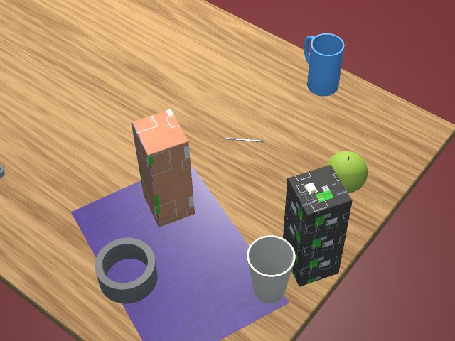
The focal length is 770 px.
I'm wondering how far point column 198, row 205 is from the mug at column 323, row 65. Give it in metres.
0.38 m.
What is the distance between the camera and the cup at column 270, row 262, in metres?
1.28 m.
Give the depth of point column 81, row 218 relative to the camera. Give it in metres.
1.40 m.
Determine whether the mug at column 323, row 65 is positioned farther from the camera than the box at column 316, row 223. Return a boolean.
True
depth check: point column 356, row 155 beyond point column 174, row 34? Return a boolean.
False
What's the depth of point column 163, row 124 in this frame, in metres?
1.26 m.
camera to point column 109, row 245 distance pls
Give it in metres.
1.30 m.
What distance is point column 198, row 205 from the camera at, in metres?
1.41 m.
